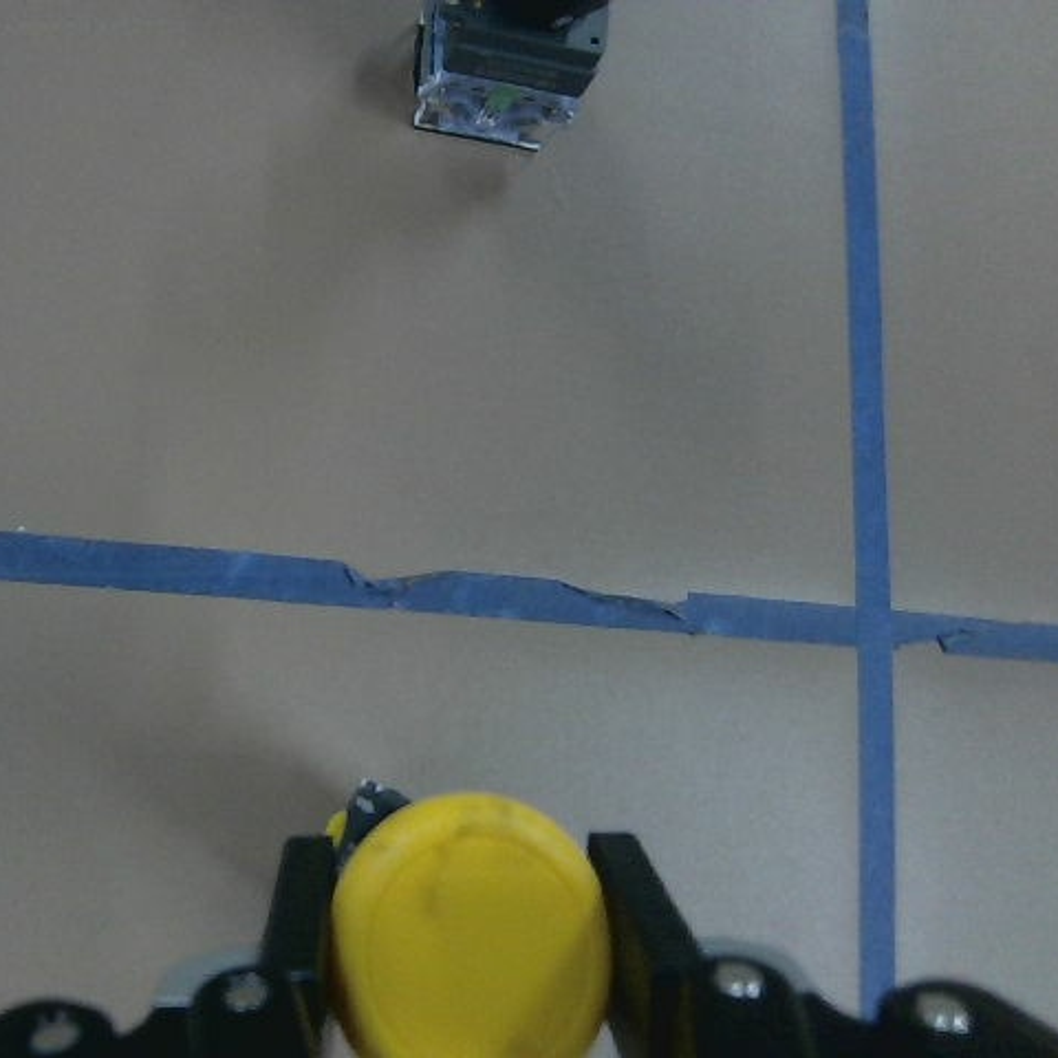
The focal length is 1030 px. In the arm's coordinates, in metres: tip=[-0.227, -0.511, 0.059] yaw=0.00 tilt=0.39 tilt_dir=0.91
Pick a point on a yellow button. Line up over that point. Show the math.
Yellow button: at (466, 935)
Where the gripper would land: (459, 898)
Offset right in the image ~ -0.006 m
Offset up in the image ~ -0.002 m
Image right, in the arm's axes = (cos(yaw), sin(yaw)) = (cos(0.00), sin(0.00)) = (1.000, 0.000)
Image up, in the arm's axes = (-sin(yaw), cos(yaw)) = (0.000, 1.000)
Move = offset right * image right + offset up * image up = -0.006 * (1.000, 0.000) + (-0.002) * (0.000, 1.000) = (-0.006, -0.002) m
Target = tip + move = (-0.227, -0.511) + (-0.006, -0.002) = (-0.233, -0.513) m
Distance to move = sqrt((-0.006)**2 + (-0.002)**2) = 0.006 m
Already lined up (within 0.02 m)? 0.006 < 0.02, so yes
